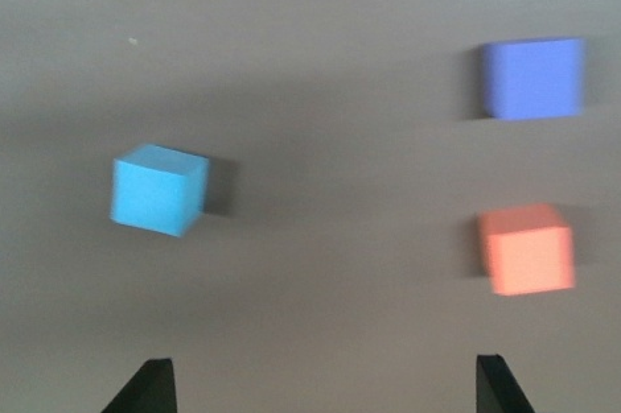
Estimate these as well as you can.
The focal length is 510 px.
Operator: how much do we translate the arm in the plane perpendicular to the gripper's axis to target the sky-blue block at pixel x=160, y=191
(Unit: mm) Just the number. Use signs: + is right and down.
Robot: [-163, -15]
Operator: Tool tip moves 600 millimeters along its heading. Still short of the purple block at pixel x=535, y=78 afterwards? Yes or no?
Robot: no
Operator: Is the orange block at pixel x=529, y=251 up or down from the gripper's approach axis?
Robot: down
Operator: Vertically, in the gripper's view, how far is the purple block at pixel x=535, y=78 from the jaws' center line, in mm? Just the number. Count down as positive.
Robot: -111
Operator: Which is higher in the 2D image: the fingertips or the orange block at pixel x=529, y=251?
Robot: the orange block at pixel x=529, y=251
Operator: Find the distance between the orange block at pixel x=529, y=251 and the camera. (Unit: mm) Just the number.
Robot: 449
